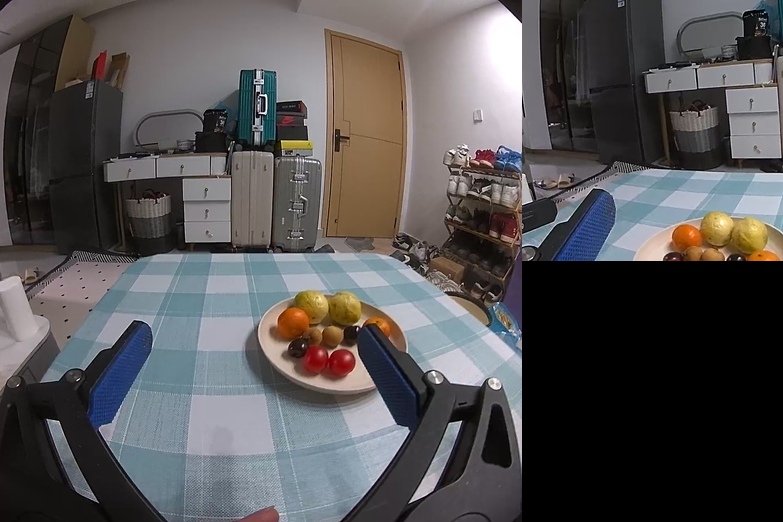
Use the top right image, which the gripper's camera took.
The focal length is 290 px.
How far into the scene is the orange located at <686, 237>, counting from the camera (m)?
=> 0.355 m
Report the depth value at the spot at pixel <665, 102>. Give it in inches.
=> 88.7 in
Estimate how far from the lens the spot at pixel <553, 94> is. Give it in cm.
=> 287.5 cm
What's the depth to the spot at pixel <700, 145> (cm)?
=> 197.0 cm
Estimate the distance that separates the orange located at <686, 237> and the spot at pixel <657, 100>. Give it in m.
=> 1.982 m
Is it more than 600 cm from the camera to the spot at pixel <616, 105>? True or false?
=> False
